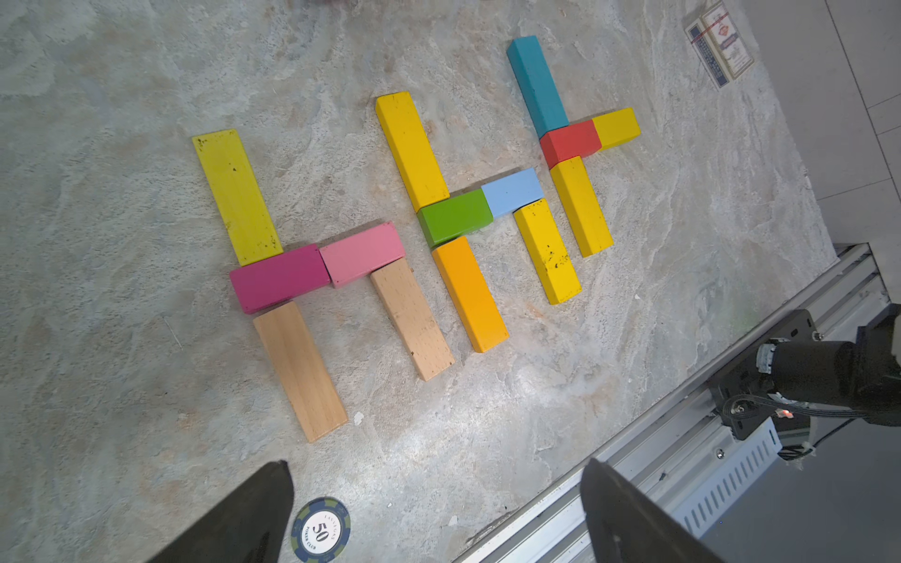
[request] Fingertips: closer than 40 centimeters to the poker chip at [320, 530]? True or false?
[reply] True
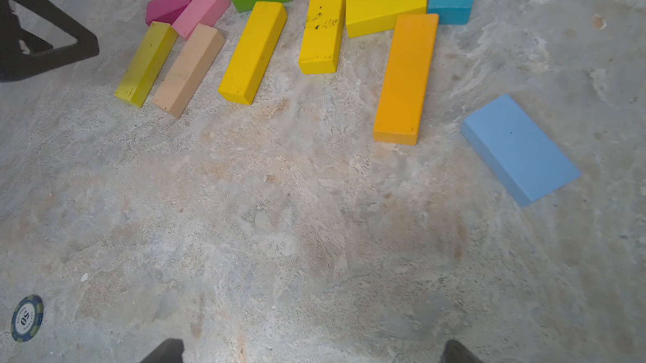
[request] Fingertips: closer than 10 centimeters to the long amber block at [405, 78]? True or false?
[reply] False
